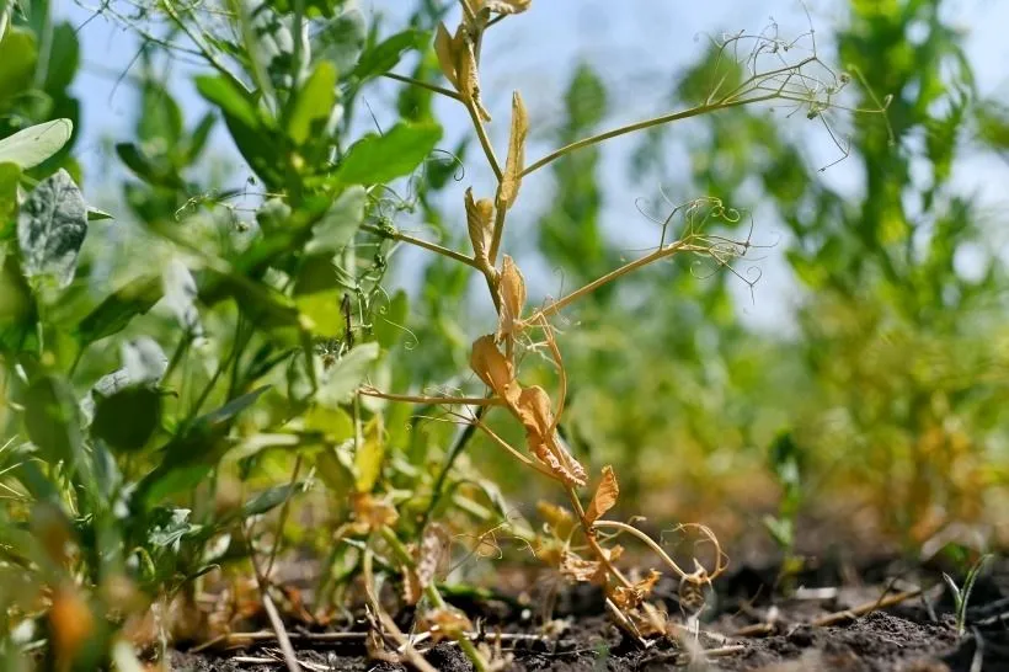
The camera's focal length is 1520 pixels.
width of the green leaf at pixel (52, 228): 0.7in
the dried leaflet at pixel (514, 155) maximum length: 1.3in
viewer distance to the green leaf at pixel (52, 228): 15.2in
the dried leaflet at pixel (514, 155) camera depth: 16.2in
